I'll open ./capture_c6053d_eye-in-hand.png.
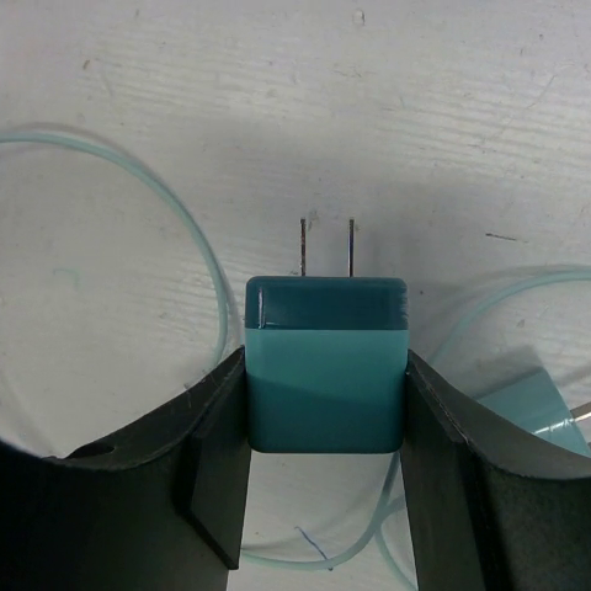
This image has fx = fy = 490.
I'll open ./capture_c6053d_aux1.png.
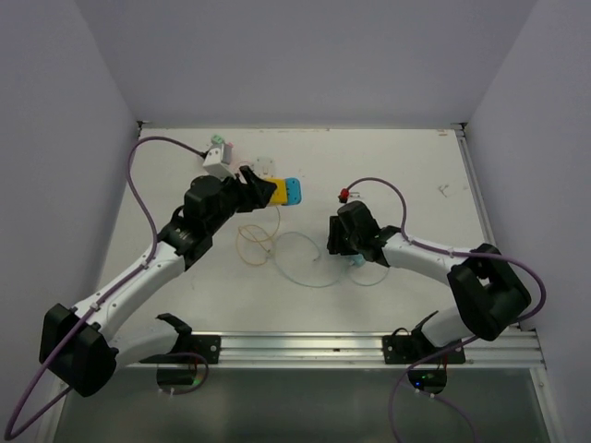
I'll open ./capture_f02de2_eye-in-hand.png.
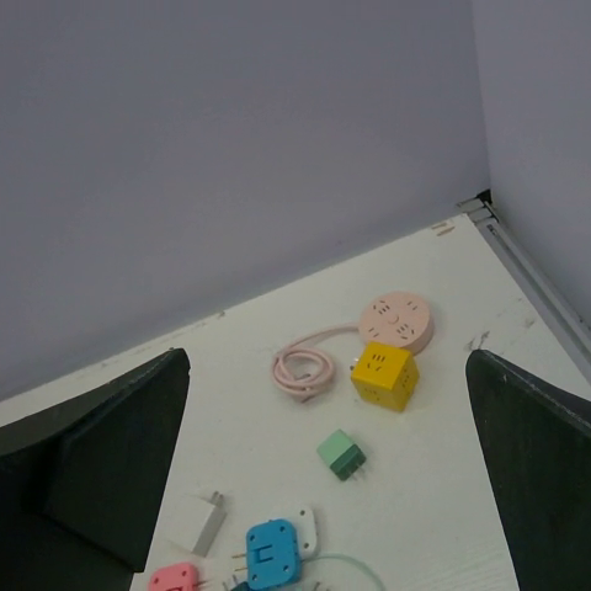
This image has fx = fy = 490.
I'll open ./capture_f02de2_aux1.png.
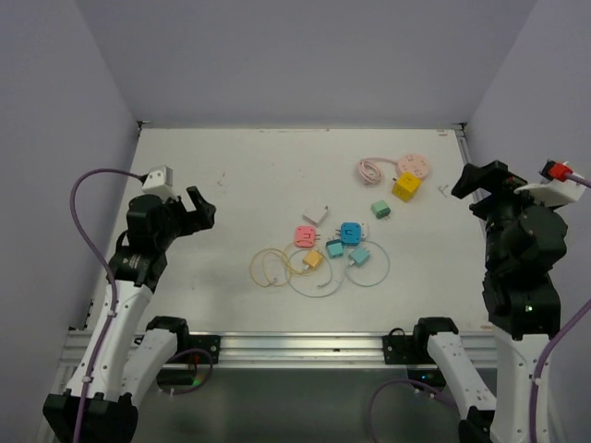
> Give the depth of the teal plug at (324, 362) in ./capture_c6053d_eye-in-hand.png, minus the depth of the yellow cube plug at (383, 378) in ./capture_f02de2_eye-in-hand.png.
-45.4cm
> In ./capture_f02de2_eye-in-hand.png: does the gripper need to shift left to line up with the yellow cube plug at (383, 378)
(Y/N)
N
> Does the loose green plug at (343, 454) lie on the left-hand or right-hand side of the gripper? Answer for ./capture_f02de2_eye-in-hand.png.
Right
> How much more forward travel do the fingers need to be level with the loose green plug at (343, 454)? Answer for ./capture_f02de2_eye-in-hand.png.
14.3cm
